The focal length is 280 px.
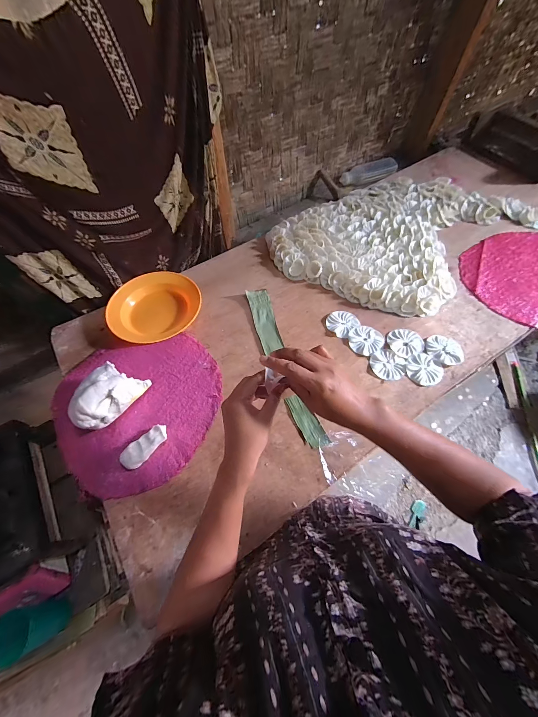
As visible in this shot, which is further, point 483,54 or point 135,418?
point 483,54

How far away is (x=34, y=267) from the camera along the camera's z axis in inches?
22.28

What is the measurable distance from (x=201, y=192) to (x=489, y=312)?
755 mm

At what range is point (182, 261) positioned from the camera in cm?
76.9

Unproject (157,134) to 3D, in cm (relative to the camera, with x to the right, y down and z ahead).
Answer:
(-21.5, -43.3, 53.5)

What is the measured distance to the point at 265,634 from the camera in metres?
0.220

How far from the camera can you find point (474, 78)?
103.5 centimetres

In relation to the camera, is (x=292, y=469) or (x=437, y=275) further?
(x=437, y=275)

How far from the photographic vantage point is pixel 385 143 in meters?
1.062

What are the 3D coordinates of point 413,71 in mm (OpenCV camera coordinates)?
(467, -925, 893)

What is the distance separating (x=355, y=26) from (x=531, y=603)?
1155mm

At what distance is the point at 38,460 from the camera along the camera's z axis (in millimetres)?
709

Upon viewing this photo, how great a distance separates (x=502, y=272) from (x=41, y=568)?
4.119 ft

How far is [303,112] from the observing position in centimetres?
81.8

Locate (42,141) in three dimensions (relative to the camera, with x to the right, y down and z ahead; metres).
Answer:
(-0.370, -0.355, 0.452)

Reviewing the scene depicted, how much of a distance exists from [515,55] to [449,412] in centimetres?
151.4

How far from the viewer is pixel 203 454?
52.5 cm

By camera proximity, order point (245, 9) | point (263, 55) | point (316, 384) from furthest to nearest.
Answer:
1. point (263, 55)
2. point (245, 9)
3. point (316, 384)

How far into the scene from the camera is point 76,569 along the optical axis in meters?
0.628

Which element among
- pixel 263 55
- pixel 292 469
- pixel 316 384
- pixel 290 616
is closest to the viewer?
pixel 290 616

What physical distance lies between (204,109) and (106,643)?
192.3 cm

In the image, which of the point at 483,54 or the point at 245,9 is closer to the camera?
the point at 245,9

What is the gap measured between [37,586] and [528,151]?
68.15 inches
